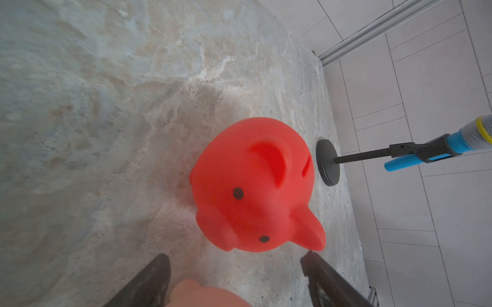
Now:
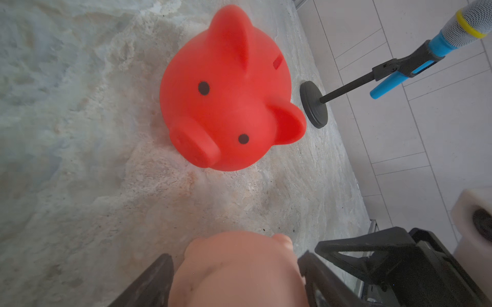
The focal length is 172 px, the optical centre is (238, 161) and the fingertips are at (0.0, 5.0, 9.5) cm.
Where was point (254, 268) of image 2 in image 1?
out of view
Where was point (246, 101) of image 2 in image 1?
[274, 212]
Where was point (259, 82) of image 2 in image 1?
[288, 194]
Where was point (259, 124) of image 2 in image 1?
[281, 229]
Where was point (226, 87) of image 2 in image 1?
[259, 198]
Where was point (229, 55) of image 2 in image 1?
[265, 170]
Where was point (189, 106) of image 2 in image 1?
[220, 200]
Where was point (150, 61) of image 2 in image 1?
[188, 124]
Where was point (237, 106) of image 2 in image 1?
[265, 215]
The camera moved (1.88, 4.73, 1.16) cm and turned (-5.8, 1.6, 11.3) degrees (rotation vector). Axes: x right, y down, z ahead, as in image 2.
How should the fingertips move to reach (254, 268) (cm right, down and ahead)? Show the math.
Match in image 1: out of view, so can't triangulate
Estimated depth ≈ 8.6 cm
Right of the camera ≈ 0.8 cm
Down from the camera ≈ 5.1 cm
From the fingertips = (right, down, depth) - fingertips = (0.8, 5.1, 8.6) - (0.0, 5.0, 9.5) = (0.8, 0.1, -0.9) cm
Would closing now pinch that exact spot? yes
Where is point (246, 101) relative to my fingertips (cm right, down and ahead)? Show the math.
Match in image 1: (274, 212)
Lens distortion: small, but non-square pixels can throw off triangulation
Estimated depth ≈ 10.5 cm
Right of the camera ≈ 0.5 cm
Down from the camera ≈ -3.4 cm
From the fingertips = (right, down, depth) - fingertips = (0.5, -3.4, 10.5) - (0.0, 5.0, 9.5) = (0.5, -8.4, 1.0) cm
Would closing now pinch that exact spot? no
